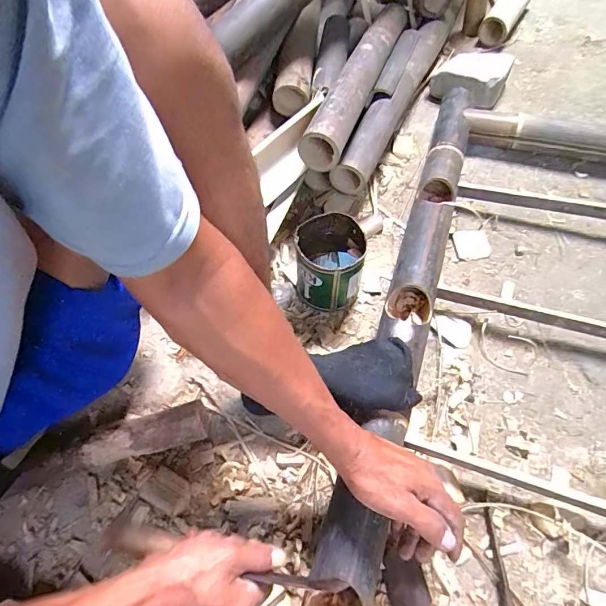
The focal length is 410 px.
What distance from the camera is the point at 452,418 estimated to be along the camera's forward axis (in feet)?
1.80

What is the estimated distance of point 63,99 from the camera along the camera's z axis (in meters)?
0.19

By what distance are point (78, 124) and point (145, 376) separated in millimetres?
476

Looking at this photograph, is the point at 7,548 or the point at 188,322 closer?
the point at 188,322

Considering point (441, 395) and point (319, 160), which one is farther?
point (319, 160)

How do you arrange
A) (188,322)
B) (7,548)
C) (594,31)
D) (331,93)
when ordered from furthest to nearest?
(594,31)
(331,93)
(7,548)
(188,322)

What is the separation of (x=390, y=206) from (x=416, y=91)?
0.30 meters

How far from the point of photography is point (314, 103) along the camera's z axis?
28.78 inches

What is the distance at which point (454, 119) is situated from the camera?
73.7 centimetres

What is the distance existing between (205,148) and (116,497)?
0.45m

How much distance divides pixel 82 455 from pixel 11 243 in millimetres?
371

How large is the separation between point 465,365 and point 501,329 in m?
0.09

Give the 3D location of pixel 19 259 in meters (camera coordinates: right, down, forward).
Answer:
(-0.166, -0.025, 0.248)

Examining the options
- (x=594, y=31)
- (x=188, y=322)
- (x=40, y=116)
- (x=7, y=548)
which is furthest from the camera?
(x=594, y=31)

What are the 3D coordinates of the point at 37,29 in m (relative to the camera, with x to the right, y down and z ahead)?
(-0.108, -0.112, 0.171)

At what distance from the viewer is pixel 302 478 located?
20.59 inches

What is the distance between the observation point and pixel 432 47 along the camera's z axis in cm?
93.7

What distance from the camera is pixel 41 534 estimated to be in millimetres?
518

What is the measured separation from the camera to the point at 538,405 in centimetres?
54.6

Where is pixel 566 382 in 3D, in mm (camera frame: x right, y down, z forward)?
(363, 109, 560)

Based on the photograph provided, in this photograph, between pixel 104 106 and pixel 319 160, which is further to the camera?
pixel 319 160

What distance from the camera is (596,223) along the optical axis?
66.1cm

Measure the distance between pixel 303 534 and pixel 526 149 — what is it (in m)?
0.76
